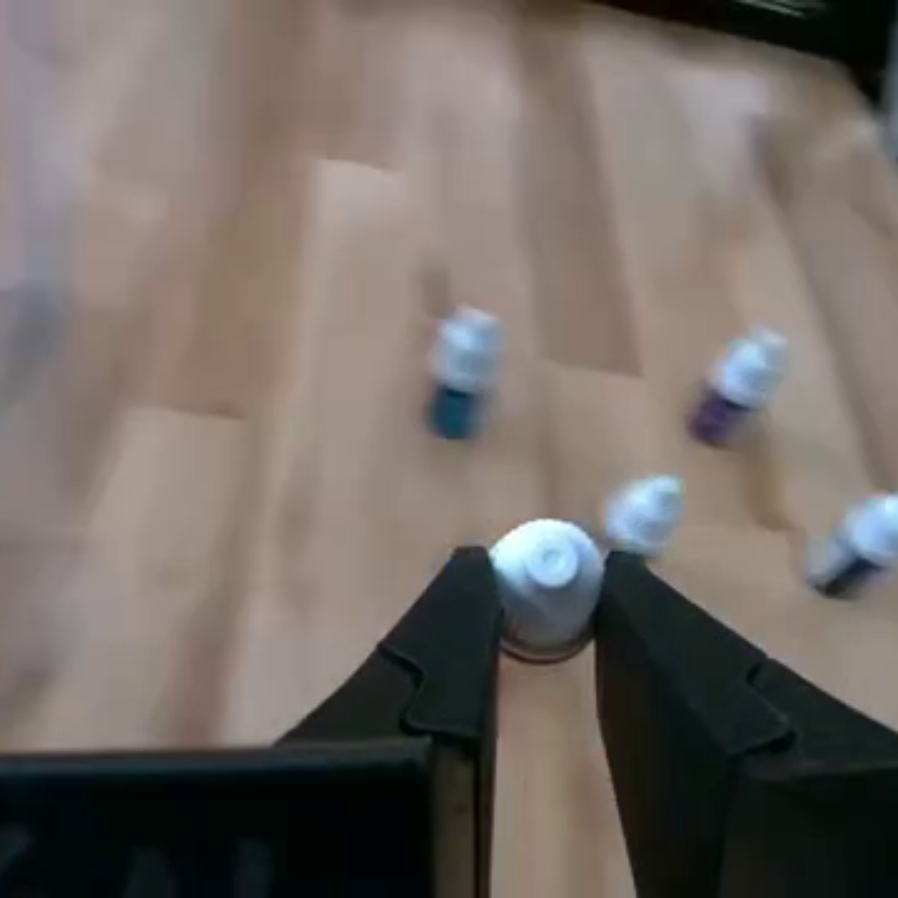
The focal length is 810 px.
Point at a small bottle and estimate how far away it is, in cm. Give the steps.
Pixel: (881, 525)
Edges: (846, 517), (894, 565)
Size in the image = sqrt((894 - 846)**2 + (565 - 517)**2) = 68 px
True size ~ 2.0 cm
Distance from the camera = focal length * true size / size in the image = 810 * 2.0 / 68 = 23.8 cm
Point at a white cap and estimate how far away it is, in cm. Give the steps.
Pixel: (545, 552)
Edges: (547, 520), (547, 659)
Size in the image = 659 - 520 = 139 px
True size ~ 1.7 cm
Distance from the camera = focal length * true size / size in the image = 810 * 1.7 / 139 = 9.9 cm
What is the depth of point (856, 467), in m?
0.31
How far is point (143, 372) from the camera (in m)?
0.26
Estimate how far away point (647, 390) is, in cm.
30.5
